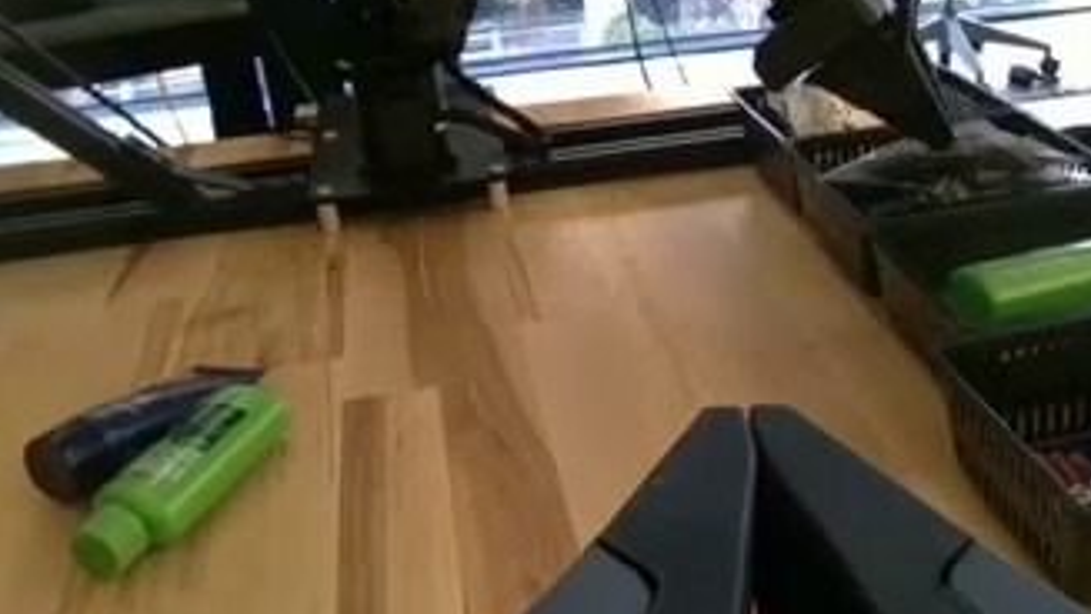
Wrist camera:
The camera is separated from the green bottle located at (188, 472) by 42 centimetres.
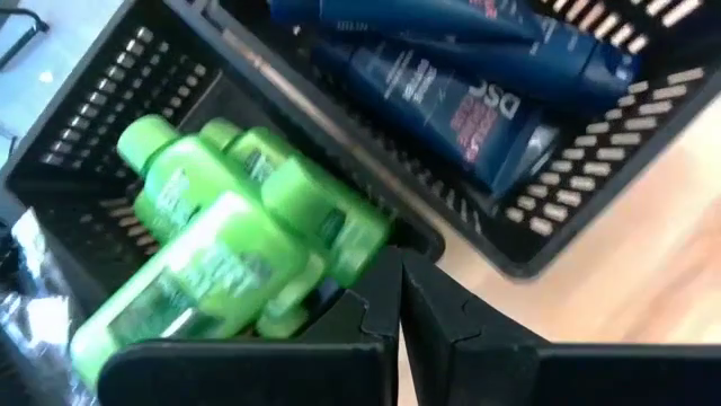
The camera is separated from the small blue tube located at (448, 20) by 13 centimetres.
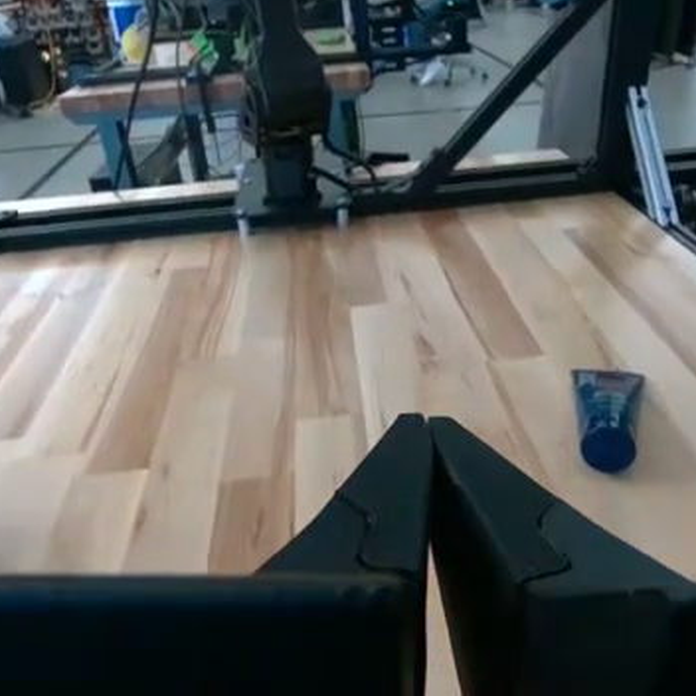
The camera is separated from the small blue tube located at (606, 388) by 39 centimetres.
